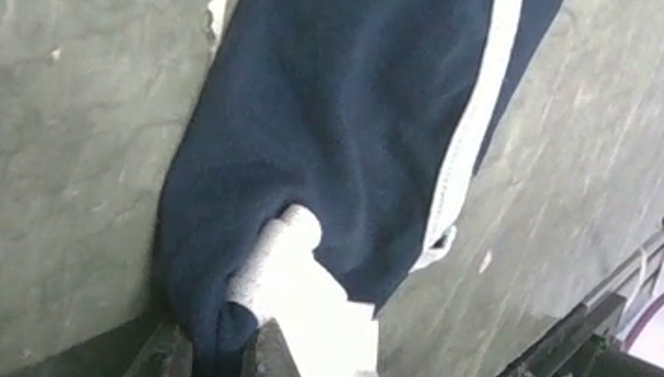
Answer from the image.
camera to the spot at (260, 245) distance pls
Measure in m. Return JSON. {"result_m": 0.14}
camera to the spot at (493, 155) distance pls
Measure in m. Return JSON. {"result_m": 0.27}
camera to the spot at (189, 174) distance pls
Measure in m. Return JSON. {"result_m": 0.14}
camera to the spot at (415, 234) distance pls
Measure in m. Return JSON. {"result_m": 0.18}
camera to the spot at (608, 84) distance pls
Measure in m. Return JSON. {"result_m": 0.37}
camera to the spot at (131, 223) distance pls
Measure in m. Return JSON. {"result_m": 0.13}
